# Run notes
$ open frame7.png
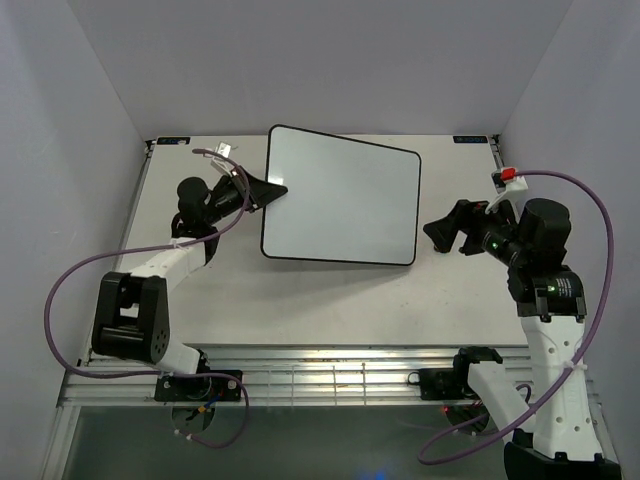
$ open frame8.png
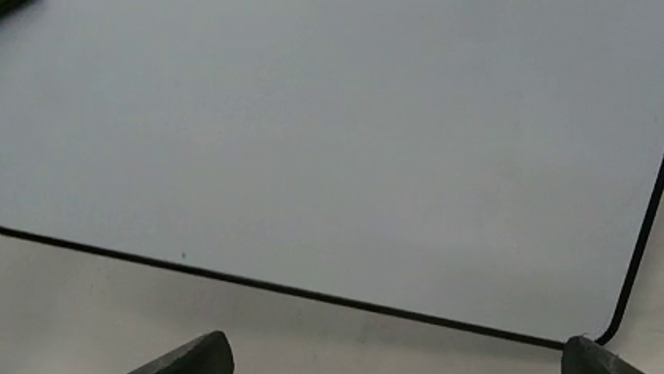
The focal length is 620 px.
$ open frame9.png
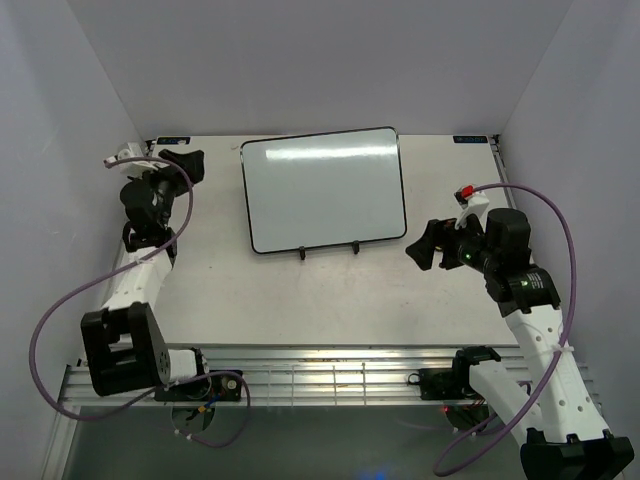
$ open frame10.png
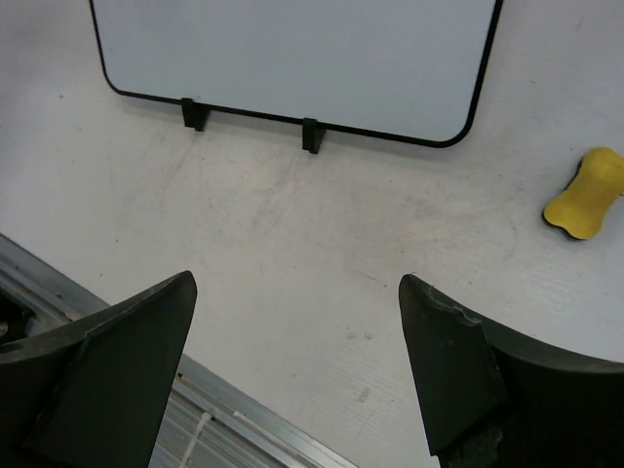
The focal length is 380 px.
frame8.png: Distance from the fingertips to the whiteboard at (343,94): 8.9 inches.
